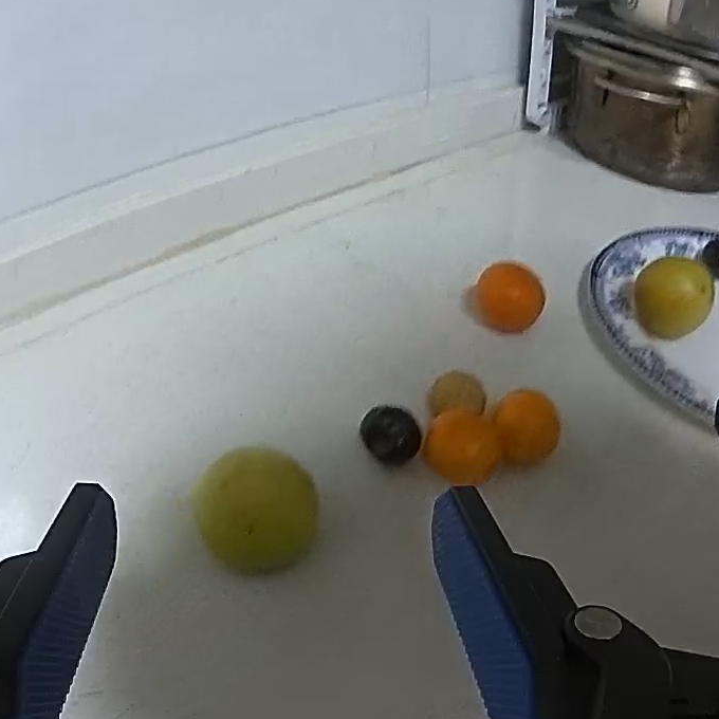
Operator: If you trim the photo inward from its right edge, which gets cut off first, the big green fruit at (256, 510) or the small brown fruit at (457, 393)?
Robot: The small brown fruit.
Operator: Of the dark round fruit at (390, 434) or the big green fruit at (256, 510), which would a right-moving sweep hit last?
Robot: The dark round fruit.
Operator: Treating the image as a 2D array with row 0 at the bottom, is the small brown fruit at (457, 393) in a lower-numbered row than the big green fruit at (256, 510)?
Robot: No.
